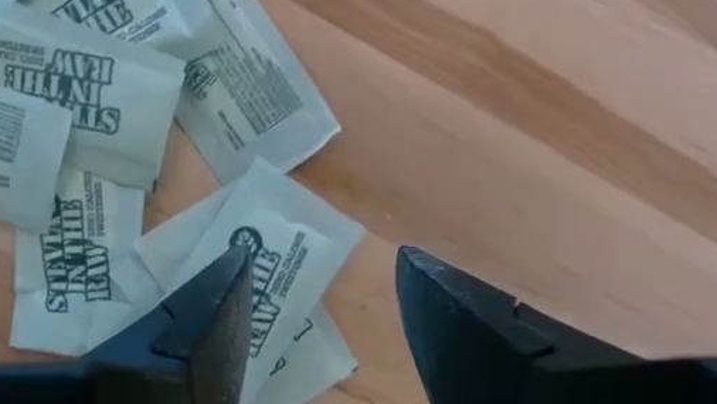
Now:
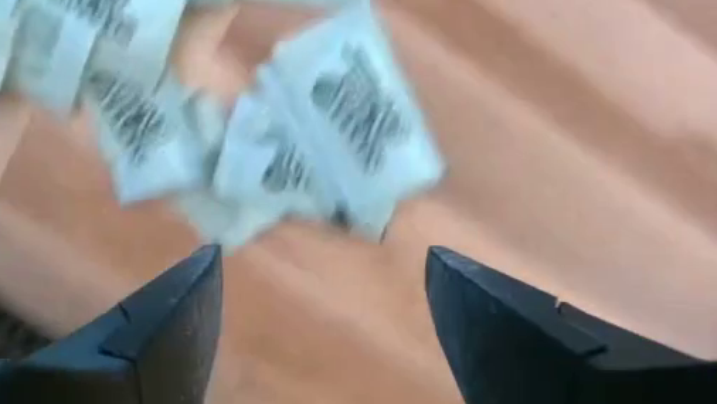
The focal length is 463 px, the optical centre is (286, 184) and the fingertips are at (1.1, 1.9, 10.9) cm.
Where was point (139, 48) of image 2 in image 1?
[128, 137]
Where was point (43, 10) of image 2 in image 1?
out of view
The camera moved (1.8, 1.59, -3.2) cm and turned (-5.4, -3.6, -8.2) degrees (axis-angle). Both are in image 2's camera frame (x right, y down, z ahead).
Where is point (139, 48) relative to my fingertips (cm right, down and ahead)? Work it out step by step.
In image 1: (128, 137)
Lens distortion: small
Corrected for the turn = (128, 137) rotated by (5.4, 3.6, 8.2) degrees = (169, 74)
Disparity in x = 169 − 139 = 30 px
Pixels from centre = 169 − 286 = -117 px
Depth = (focal length × move right − pixels from centre × move ahead) ÷ disparity = (463 × 1.8 − (-117) × (-3.2)) ÷ 30 = (833.4 − 374.4) ÷ 30 = 459 ÷ 30 = 15.3 cm
Right of the camera = (x − centre x) × depth ÷ focal length = (139 − 286) × 15.3 ÷ 463 = -4.9 cm
Down from the camera = (y − centre y) × depth ÷ focal length = (48 − 184) × 15.3 ÷ 463 = -4.5 cm
Offset = (right, down, depth) − fingertips = (-4.9, -4.5, 15.3) − (1.1, 1.9, 10.9) = (-6.0, -6.4, 4.4) cm
If I closed now, would that point be between the fingertips? no
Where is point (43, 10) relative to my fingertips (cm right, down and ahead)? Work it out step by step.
In image 1: out of view, so can't triangulate
Depth ≈ 14.7 cm
Right of the camera = (x − centre x) × depth ÷ focal length = (43 − 286) × 14.7 ÷ 463 = -7.7 cm
Down from the camera = (y − centre y) × depth ÷ focal length = (10 − 184) × 14.7 ÷ 463 = -5.5 cm
Offset = (right, down, depth) − fingertips = (-7.7, -5.5, 14.7) − (1.1, 1.9, 10.9) = (-8.8, -7.4, 3.8) cm
If I closed now, would that point be between the fingertips? no
